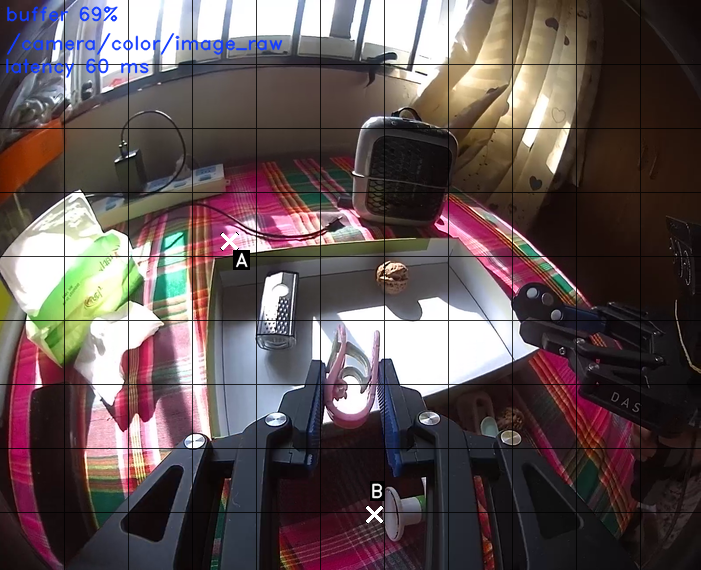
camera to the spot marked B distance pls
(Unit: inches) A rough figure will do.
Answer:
5
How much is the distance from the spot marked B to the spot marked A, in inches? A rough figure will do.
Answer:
11
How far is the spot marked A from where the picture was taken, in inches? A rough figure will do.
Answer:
11
